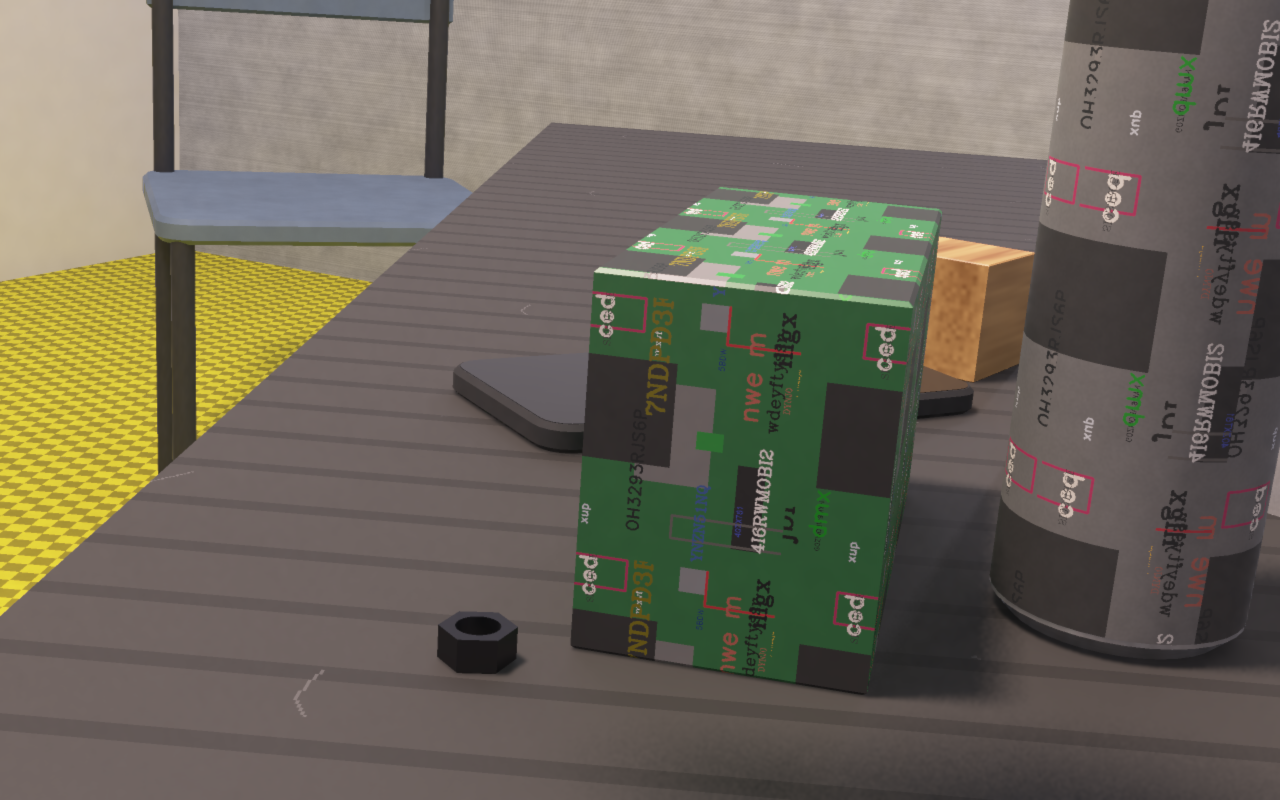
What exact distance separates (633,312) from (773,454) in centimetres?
3.6

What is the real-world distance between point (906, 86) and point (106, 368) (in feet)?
5.37

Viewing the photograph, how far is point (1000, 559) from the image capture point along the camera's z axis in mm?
328

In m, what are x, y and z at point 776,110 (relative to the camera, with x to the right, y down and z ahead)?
(0.284, -0.602, 3.235)

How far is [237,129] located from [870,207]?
3.68 meters

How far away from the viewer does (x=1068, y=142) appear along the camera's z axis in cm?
30.1

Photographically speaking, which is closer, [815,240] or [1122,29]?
[1122,29]

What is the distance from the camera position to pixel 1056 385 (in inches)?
12.09

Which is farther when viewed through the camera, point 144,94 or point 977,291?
point 144,94

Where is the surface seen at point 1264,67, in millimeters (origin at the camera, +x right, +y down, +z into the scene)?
(112, -59, 278)

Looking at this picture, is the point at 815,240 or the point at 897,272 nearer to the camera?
the point at 897,272

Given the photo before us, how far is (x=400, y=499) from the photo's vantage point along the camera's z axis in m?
0.37

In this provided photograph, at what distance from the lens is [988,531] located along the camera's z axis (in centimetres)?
38.0

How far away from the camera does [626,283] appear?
278 mm

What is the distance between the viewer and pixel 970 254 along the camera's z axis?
1.741 ft

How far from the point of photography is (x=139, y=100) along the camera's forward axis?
3.78 m

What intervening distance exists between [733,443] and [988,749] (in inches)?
2.73
